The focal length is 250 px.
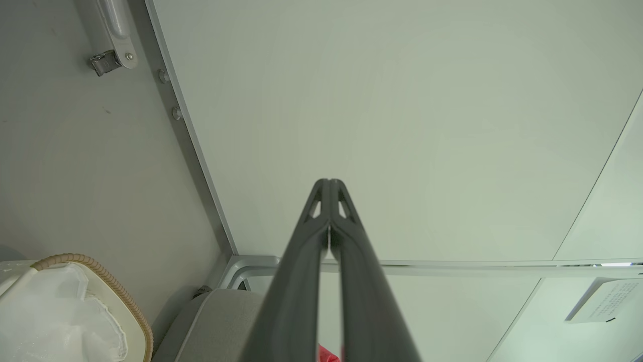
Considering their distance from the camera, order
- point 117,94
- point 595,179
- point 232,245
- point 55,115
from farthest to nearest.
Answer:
1. point 232,245
2. point 595,179
3. point 117,94
4. point 55,115

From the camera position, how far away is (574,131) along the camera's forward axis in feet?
1.67

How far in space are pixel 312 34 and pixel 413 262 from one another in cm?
72.8

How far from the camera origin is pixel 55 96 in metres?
0.38

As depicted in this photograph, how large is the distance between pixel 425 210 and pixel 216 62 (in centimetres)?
64.9

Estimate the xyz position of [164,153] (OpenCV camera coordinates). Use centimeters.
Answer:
(-40.0, -5.2, 62.3)

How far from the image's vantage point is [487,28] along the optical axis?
44.2 cm

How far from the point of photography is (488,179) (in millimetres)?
609

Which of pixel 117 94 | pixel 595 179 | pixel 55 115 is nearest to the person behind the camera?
pixel 55 115

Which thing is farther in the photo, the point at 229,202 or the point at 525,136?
the point at 229,202

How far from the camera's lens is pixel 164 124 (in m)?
0.62

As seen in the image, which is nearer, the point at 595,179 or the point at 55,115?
the point at 55,115

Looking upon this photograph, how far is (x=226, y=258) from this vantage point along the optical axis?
2.995 ft

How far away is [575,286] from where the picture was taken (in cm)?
76.8

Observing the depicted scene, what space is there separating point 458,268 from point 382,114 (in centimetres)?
57.7

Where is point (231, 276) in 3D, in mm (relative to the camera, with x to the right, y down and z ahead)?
(-304, 347, 829)

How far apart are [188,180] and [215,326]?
0.39 metres

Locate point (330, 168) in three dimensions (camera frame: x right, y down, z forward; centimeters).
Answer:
(2.5, -1.3, 66.0)

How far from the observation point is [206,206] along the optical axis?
797 mm

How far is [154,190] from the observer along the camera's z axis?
0.59 metres

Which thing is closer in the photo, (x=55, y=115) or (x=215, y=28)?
(x=55, y=115)

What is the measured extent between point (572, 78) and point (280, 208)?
74.0 centimetres

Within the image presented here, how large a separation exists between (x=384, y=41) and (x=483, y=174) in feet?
1.31
